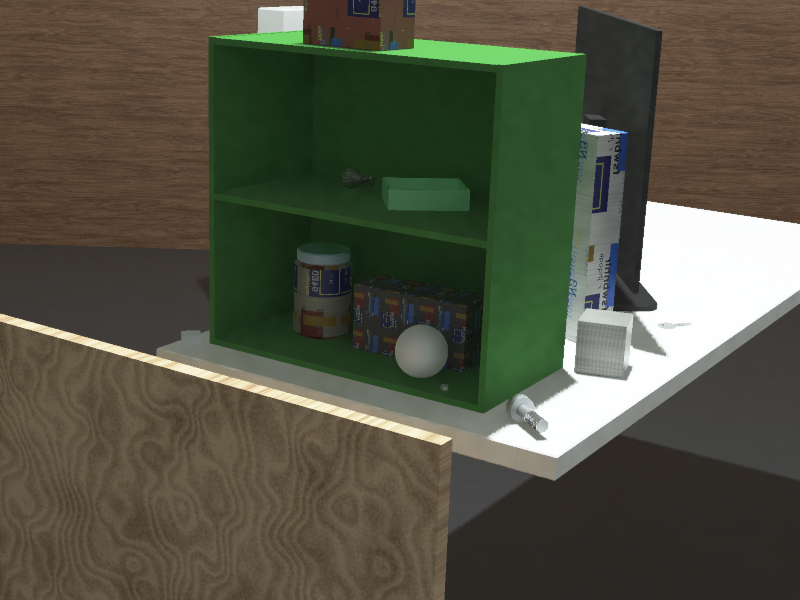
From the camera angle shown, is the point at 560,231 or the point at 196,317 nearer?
the point at 560,231

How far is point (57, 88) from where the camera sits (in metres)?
4.858

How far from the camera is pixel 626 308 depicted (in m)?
1.953

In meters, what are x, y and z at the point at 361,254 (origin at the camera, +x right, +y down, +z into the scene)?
(-0.055, -0.065, 1.828)

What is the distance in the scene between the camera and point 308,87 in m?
1.801

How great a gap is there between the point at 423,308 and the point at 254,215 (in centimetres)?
28.5

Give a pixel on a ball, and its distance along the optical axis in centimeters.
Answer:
(421, 351), 156.5 centimeters

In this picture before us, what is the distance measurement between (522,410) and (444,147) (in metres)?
0.418

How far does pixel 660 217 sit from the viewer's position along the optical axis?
103.69 inches

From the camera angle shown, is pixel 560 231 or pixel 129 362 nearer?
pixel 129 362

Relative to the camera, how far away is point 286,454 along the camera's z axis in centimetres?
125.2

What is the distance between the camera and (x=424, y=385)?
157.6 centimetres

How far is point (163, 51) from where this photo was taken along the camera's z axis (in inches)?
190.23

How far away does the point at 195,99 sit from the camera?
488.5 cm

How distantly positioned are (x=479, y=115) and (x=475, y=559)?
122.3cm

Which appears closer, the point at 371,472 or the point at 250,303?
the point at 371,472

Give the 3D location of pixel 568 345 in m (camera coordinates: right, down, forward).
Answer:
(0.234, 0.063, 1.781)

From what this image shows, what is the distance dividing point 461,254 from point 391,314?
0.145 m

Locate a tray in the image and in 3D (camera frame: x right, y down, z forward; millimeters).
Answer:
(425,197), at (32, -129, 1608)
